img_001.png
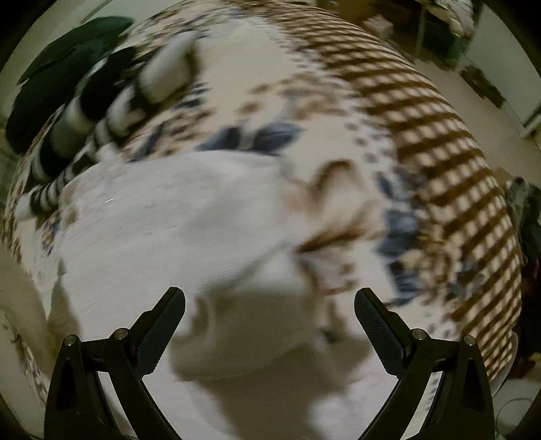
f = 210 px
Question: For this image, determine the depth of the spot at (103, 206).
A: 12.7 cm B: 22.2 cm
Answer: B

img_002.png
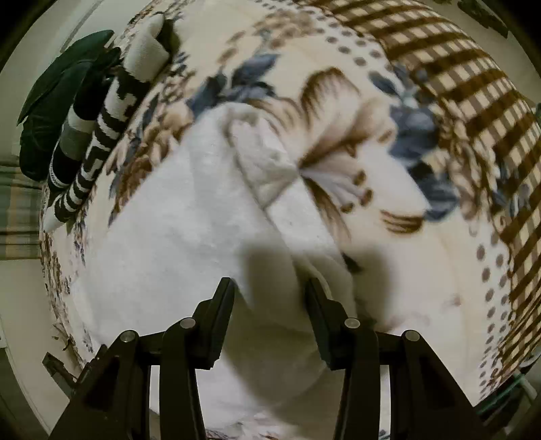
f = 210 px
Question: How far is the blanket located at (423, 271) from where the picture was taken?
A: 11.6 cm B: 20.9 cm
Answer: A

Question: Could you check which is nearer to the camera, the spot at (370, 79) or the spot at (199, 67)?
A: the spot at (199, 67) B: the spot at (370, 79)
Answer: B

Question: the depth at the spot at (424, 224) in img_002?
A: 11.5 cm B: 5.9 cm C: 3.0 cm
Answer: A

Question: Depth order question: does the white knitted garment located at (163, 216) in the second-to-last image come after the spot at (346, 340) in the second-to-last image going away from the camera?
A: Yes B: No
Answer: A

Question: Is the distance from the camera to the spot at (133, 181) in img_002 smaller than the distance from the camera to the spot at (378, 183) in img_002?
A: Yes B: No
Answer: B

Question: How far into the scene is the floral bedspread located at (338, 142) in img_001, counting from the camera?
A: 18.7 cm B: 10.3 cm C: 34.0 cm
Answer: A

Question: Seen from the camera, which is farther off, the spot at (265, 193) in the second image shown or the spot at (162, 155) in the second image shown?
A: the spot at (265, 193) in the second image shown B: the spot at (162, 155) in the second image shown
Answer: B

